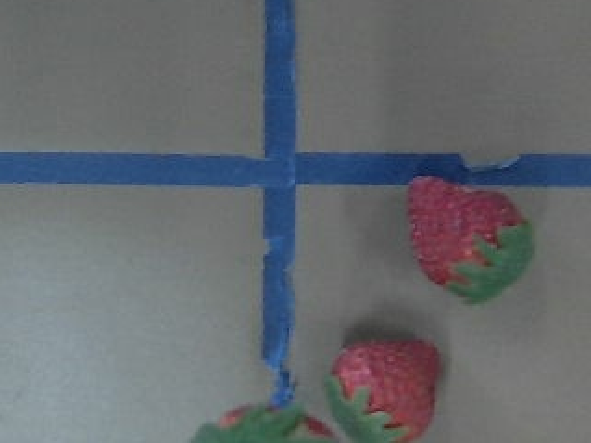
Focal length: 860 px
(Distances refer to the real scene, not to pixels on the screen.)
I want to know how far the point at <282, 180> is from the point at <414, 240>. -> Looks like 1.7 in.
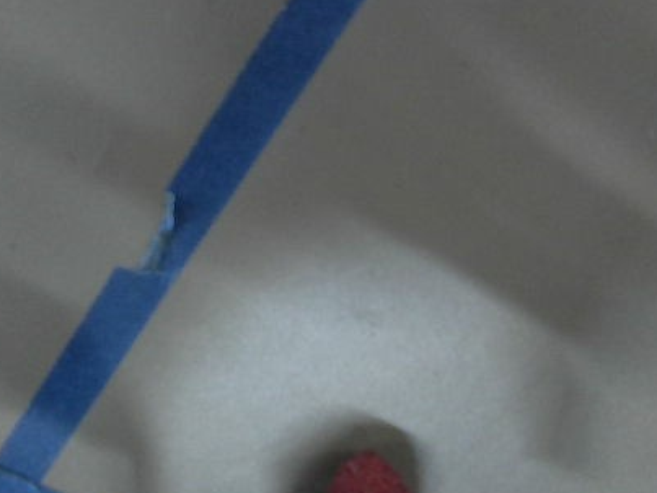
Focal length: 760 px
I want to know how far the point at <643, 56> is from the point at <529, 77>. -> Looks like 0.8 in.
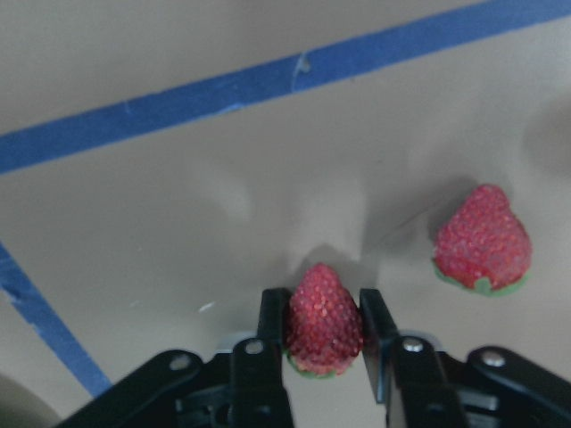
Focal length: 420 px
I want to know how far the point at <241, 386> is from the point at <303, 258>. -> Looks like 2.5 in.
